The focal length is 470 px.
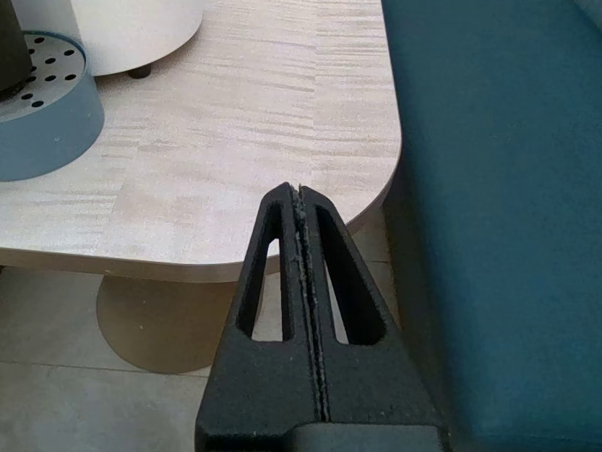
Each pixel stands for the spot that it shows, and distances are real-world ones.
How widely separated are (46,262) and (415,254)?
1.984ft

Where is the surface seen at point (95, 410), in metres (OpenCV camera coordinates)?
(-0.419, 0.377, 0.920)

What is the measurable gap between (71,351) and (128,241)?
0.85 metres

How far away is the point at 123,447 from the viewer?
2.898 ft

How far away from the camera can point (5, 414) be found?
35.31 inches

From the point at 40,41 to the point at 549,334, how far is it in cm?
64.8

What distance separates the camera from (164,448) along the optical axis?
891 millimetres

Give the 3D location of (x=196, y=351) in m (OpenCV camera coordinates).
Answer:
(-0.228, 0.273, 1.004)

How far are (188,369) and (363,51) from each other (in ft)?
2.55

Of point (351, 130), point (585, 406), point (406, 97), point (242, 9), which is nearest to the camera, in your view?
point (351, 130)

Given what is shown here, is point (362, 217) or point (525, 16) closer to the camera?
point (362, 217)

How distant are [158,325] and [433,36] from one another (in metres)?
0.89

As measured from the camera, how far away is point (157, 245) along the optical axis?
0.29 meters

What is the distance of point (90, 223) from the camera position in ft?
0.97

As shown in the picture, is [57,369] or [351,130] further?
[57,369]

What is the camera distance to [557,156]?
0.84 m

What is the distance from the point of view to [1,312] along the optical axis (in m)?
1.03

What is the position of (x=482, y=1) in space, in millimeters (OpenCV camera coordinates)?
(445, -558, 1206)

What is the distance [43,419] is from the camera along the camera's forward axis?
898mm

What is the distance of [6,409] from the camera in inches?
35.55

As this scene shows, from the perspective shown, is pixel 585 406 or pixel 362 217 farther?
pixel 585 406

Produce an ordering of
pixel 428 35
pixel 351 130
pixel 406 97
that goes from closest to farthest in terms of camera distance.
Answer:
pixel 351 130 → pixel 406 97 → pixel 428 35

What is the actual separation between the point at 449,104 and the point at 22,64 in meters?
0.79
